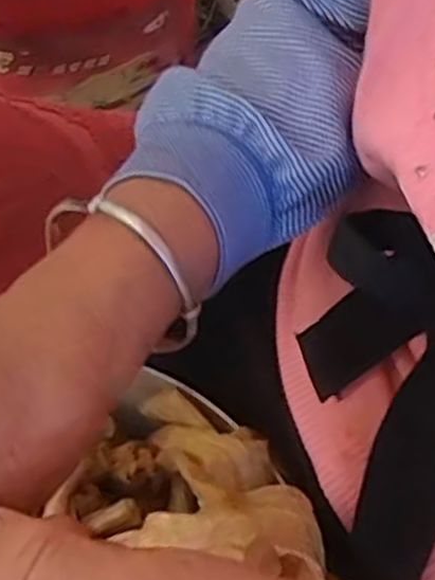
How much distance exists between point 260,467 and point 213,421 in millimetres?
44

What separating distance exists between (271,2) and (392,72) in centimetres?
10.2

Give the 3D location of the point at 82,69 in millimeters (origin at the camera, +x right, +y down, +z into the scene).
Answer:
(-120, -194, 675)

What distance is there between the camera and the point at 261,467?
38.1 centimetres

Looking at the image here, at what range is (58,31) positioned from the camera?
63.2cm

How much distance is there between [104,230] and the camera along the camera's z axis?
266mm

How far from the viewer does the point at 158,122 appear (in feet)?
0.997

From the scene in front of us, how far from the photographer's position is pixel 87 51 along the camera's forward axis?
664 millimetres

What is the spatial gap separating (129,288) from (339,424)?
0.131m

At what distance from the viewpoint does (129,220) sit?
263mm

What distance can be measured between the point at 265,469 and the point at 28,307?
0.182 metres

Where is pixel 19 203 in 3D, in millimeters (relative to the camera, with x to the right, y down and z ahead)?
(-91, -40, 359)

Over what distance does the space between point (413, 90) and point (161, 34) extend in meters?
0.504

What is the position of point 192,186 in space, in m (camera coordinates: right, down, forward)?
(-0.009, -0.036, 0.274)

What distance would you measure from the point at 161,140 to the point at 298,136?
5.2 cm

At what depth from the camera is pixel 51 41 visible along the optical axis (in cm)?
64.0

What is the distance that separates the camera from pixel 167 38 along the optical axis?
705 millimetres

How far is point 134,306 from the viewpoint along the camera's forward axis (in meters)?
0.252
